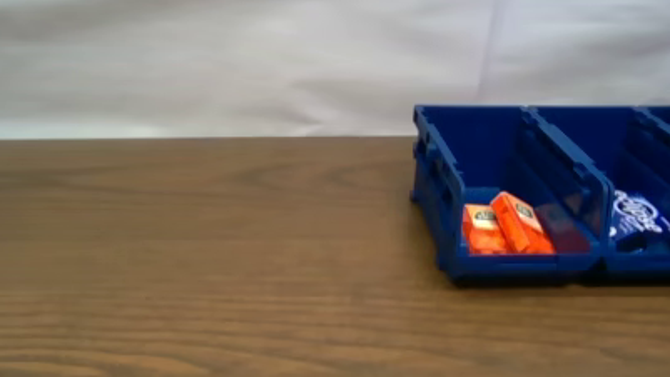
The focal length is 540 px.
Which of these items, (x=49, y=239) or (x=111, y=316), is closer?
(x=111, y=316)

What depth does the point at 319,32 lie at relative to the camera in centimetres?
56.0

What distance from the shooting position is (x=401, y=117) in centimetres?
61.2

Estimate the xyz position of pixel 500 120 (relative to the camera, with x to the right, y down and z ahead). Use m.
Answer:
(0.141, -0.057, 0.483)

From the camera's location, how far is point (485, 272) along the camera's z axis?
373mm

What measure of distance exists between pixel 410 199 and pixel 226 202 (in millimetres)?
167

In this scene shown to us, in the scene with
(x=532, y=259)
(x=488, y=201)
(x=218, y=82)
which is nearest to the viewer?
(x=532, y=259)

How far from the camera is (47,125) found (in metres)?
0.58

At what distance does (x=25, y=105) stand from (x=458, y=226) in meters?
0.48

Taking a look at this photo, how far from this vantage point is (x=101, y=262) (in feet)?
1.30

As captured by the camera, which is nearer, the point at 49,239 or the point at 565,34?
the point at 49,239

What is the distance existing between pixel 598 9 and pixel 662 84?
0.12m

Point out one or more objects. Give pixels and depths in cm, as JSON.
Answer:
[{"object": "tray", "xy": [440, 191], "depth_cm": 40.6}]

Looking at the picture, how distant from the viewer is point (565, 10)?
571mm

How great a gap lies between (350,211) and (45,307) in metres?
0.25

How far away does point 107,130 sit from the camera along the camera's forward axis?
59.1 centimetres

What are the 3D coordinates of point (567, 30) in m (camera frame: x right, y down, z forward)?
(0.236, -0.160, 0.582)

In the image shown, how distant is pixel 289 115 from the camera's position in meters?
0.60
